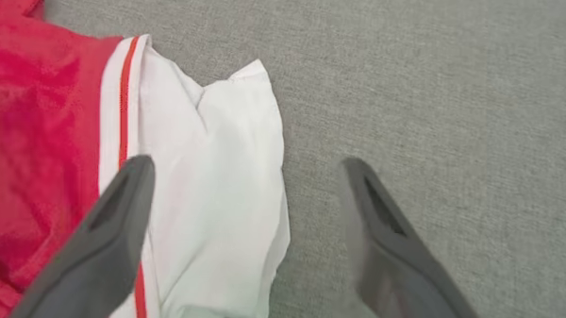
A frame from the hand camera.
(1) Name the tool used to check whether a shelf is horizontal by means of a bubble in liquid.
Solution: A spirit level
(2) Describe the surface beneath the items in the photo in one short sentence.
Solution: It is a grey, woven-looking fabric surface.
(3) Hey, which is nearer the camera, point <7, 54> or point <87, 0>? Return JSON.
Solution: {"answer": "point <7, 54>"}
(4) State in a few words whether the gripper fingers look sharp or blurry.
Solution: Blurry, out of focus
(5) Looking at this photo, would you say point <240, 12> is nearer to the camera than point <443, 239>? Return JSON.
Solution: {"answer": false}
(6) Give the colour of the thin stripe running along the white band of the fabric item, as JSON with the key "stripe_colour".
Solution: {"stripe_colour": "red"}
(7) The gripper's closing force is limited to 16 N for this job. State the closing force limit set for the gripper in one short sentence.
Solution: The closing force limit is 16 N.
